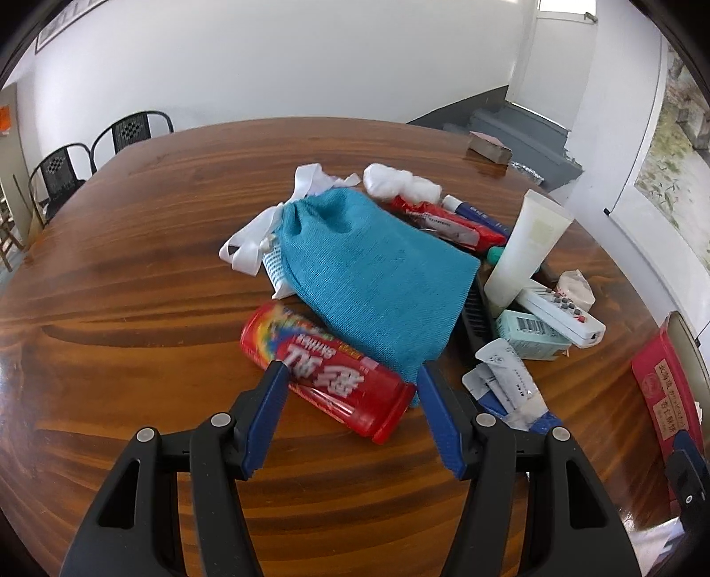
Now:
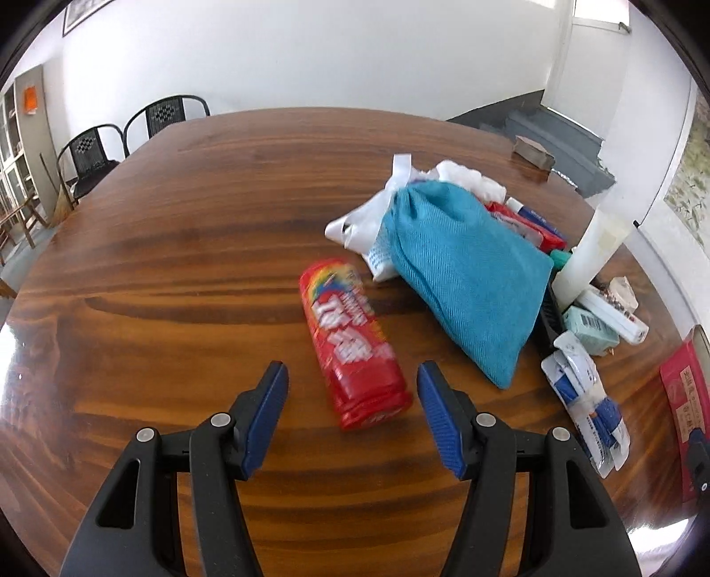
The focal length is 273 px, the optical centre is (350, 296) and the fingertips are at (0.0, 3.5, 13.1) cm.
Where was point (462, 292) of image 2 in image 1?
[351, 305]
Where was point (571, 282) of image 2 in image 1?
[506, 282]
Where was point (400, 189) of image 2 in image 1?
[290, 202]
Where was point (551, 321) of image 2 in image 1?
[478, 328]
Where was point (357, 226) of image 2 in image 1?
[240, 247]
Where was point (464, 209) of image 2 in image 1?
[353, 217]
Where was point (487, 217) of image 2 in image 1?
[384, 222]
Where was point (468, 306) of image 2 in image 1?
[360, 321]
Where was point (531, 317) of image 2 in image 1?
[442, 327]
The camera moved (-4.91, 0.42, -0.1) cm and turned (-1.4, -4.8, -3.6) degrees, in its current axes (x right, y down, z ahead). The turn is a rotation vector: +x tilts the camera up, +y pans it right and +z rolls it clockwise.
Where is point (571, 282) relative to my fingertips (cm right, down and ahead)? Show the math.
In image 1: (506, 282)
Lens distortion: too large to triangulate
Depth ≈ 15.9 cm
Right of the camera ≈ 17.1 cm
Down from the camera ≈ -1.1 cm
Offset = (right, down, depth) − fingertips = (17.1, -1.1, 15.9) − (0.0, 3.5, 13.1) = (17.1, -4.6, 2.8) cm
Would the fingertips close on that exact spot? no
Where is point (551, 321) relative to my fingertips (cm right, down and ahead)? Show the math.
In image 1: (478, 328)
Lens distortion: too large to triangulate
Depth ≈ 15.9 cm
Right of the camera ≈ 14.7 cm
Down from the camera ≈ 1.8 cm
Offset = (right, down, depth) − fingertips = (14.7, 1.8, 15.9) − (0.0, 3.5, 13.1) = (14.7, -1.7, 2.8) cm
Would the fingertips close on that exact spot? no
